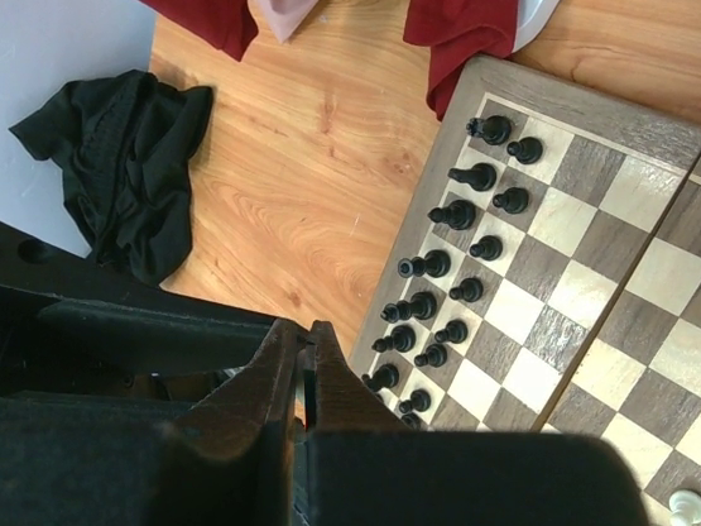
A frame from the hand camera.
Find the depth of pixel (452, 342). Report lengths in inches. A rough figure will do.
It's about 14 in away.
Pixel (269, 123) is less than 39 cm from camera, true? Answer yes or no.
no
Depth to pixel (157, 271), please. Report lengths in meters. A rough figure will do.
Its depth is about 0.63 m.
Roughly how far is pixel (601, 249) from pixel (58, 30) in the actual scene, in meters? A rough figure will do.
It's about 0.62 m.
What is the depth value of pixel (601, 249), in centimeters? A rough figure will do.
Somewhere near 30 cm.
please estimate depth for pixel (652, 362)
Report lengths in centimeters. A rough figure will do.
28 cm.
